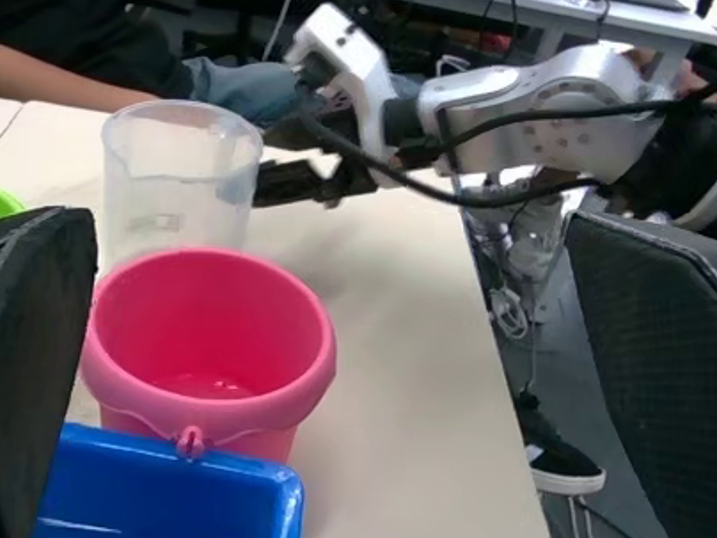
Estimate how far from the lens point 306,38 is. In cm, please. A rough figure will do. Somewhere near 43 cm.
Tell me the distance from the camera to point 327,87. In cm, please. A rough figure will do. I'd estimate 45 cm.
What depth does the camera see point 650,139 at, in cm? A rough figure will do. Somewhere near 41 cm.
Give me the depth of point 16,224. In cm, please. A rough figure will do. 8 cm or so.
Would you say point 627,102 lies more than 20 cm from where the camera is? True or false? True.
How far off is point 684,329 from whoever took this picture, in cm? A rough figure will do. It's about 8 cm away.
Estimate depth: point 75,242. In cm, please. A rough figure will do. Depth: 9 cm.
